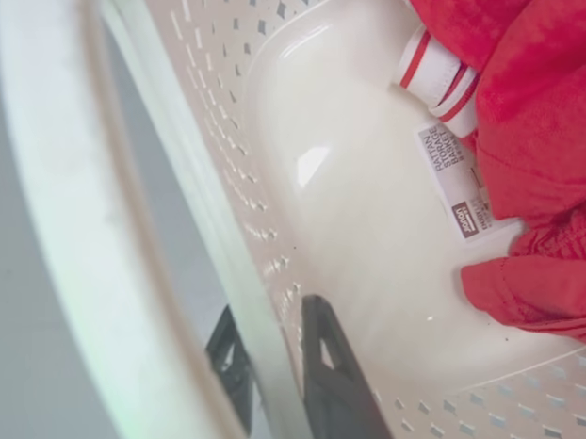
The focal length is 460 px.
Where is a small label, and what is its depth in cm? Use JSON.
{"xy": [449, 159], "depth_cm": 24.8}
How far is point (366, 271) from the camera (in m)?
0.258
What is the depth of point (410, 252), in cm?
25.5
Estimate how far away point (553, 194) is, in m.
0.199
